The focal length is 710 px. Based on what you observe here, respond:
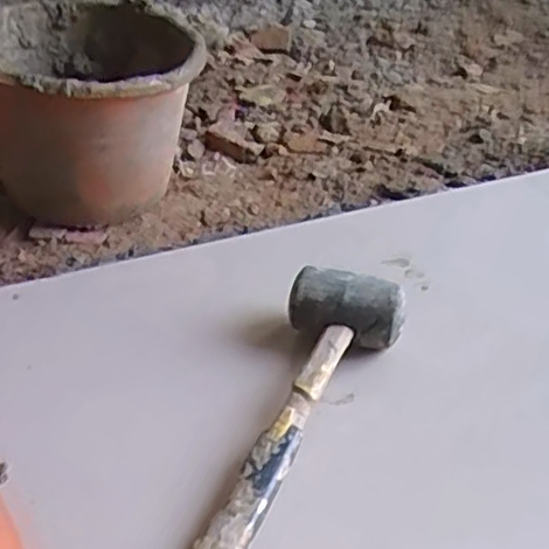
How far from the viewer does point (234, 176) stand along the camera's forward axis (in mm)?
930

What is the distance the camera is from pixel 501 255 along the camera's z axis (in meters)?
0.701

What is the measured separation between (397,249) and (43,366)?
0.359 meters

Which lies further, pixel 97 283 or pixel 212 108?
pixel 212 108

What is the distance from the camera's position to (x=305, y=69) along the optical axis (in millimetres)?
1253

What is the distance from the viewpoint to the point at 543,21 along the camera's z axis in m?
1.406

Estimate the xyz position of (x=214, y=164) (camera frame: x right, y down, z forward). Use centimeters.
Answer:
(-8.1, -14.8, 95.4)

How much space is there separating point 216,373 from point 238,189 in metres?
0.338

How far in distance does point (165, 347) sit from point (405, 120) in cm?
55.3

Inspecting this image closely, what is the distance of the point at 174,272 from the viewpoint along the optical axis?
2.413ft

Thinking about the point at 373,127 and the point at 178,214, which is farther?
the point at 373,127

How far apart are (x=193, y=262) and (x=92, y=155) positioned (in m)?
0.153

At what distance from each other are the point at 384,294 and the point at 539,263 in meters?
0.204

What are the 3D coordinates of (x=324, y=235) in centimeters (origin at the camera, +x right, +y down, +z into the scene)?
(5.3, -4.2, 76.0)

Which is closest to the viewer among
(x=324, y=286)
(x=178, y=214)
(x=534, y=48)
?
(x=324, y=286)

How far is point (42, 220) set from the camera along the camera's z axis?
32.01 inches

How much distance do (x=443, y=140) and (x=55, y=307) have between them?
58.5 centimetres

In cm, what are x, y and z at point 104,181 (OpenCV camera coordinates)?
(-18.6, -10.1, 77.6)

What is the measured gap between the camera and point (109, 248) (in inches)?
31.13

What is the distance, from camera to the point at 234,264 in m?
0.742

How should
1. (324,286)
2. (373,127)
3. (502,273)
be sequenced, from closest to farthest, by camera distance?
(324,286)
(502,273)
(373,127)

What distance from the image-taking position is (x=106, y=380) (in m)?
0.636

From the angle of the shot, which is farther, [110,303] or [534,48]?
[534,48]
